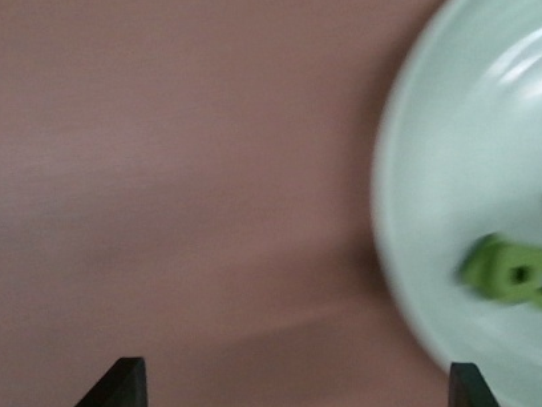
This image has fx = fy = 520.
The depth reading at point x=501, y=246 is 19.3 centimetres.
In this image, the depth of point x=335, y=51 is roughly 20.4 centimetres.
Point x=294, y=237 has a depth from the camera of 21.9 centimetres.
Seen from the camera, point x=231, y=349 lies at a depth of 23.0 centimetres.
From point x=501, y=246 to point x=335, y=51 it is 10.2 centimetres.
